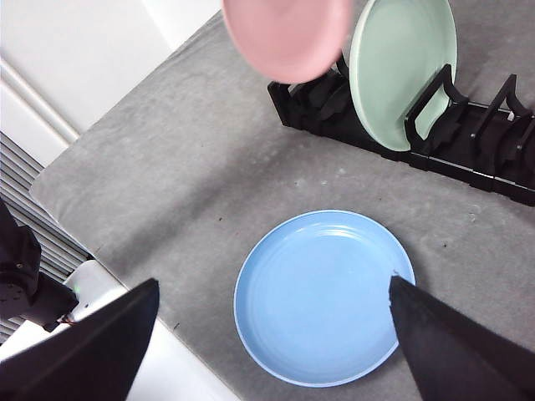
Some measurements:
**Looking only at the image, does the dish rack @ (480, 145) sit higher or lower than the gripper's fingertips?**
higher

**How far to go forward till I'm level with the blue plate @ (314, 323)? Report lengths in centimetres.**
22.5

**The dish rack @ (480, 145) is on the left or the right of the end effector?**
right

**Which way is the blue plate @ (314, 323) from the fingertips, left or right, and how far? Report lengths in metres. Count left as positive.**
-0.043

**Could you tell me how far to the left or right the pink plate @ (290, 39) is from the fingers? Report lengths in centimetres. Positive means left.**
-1.6

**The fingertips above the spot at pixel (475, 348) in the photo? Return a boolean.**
true

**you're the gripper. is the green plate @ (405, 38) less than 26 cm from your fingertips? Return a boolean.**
false

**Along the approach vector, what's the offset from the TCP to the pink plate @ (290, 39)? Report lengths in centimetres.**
31.2

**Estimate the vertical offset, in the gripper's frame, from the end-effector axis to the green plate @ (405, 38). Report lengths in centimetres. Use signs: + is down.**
-8.8

